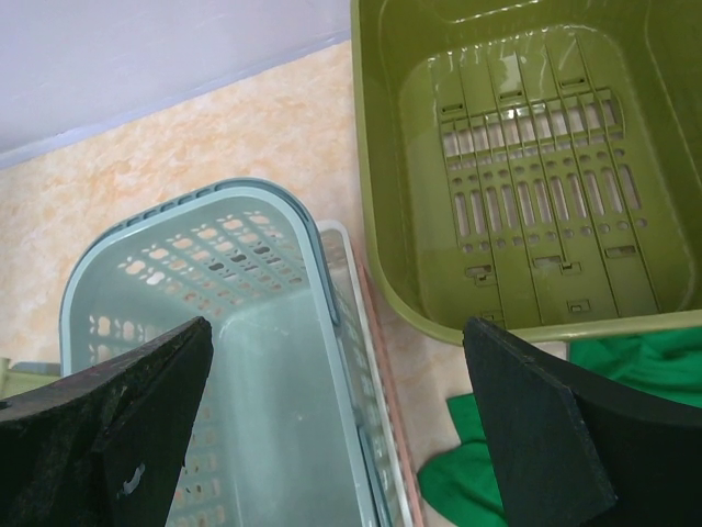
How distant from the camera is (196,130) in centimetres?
61.1

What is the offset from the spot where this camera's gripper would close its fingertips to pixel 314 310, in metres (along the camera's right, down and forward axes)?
(-0.033, 0.023, 0.282)

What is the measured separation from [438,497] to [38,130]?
761mm

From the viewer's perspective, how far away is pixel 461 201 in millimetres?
452

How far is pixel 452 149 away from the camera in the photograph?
472mm

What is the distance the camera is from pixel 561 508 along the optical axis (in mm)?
85

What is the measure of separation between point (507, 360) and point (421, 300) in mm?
318

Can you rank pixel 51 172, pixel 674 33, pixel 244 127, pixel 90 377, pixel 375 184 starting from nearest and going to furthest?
1. pixel 90 377
2. pixel 375 184
3. pixel 674 33
4. pixel 244 127
5. pixel 51 172

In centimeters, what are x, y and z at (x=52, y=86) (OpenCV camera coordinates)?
(-41.9, -25.4, 59.5)

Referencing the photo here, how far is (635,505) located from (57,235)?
2.413ft

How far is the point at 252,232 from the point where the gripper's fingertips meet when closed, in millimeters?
200

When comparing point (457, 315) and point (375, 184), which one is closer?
point (375, 184)

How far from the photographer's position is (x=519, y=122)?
458 mm

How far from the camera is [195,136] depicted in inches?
23.90

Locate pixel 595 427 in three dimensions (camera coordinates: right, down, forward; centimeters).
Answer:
(4.2, 2.8, 7.4)

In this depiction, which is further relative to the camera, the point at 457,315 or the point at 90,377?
the point at 457,315

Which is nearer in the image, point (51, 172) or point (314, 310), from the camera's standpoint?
point (314, 310)

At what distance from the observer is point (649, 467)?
6.1cm

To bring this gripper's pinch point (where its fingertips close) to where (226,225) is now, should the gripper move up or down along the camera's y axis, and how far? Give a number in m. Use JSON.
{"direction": "up", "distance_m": 0.052}

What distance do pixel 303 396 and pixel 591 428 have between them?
357mm

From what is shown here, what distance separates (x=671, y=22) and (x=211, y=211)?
42.2 centimetres

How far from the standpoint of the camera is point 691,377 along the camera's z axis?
35.3cm

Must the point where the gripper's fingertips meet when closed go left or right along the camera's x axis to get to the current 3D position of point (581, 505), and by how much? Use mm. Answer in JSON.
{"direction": "right", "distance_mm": 46}

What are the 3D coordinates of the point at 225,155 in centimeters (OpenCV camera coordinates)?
(-17.0, -15.2, 58.2)

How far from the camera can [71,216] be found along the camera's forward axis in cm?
62.7

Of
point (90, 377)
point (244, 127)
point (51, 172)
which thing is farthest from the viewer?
point (51, 172)

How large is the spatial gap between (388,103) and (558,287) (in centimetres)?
24.6
